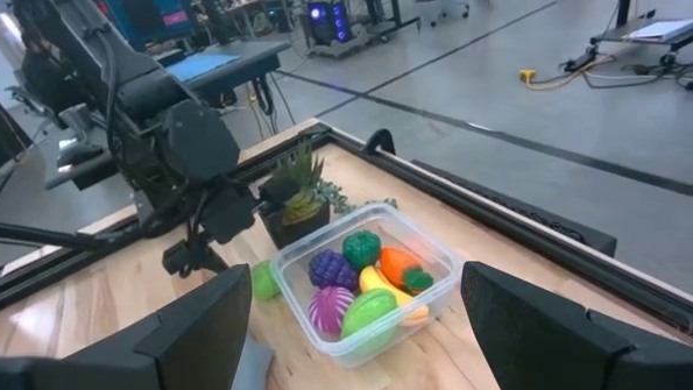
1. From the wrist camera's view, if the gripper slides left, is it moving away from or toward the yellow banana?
away from
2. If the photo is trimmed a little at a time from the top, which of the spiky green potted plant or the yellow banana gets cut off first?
the spiky green potted plant
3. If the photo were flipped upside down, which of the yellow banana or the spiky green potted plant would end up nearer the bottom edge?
the spiky green potted plant
